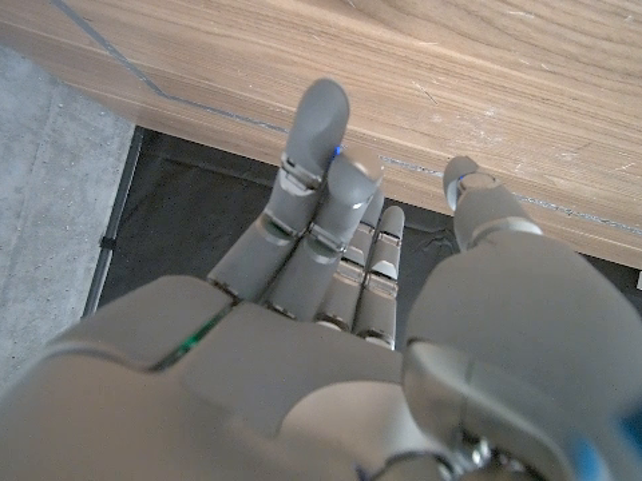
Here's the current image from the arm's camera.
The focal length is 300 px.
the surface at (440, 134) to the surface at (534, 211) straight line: 29.2 cm
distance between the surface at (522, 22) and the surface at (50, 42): 54.6 cm
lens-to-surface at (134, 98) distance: 55.3 cm
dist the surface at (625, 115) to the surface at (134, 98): 65.9 cm
